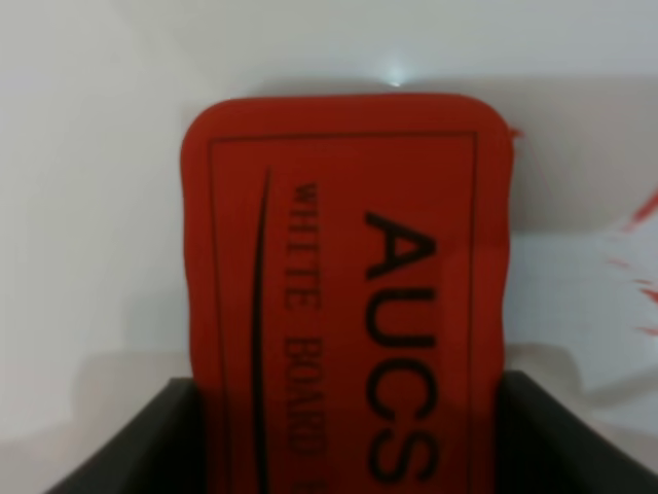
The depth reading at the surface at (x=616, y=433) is 14.2 cm.
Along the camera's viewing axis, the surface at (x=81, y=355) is 13.5 cm out.
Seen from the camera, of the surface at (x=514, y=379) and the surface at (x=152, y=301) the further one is the surface at (x=152, y=301).
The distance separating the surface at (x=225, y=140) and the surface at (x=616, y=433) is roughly 10.8 cm.
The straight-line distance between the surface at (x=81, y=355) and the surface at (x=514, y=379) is 8.9 cm.
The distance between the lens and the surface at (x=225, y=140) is 10.5 cm.
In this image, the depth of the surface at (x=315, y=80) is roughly 12.2 cm.
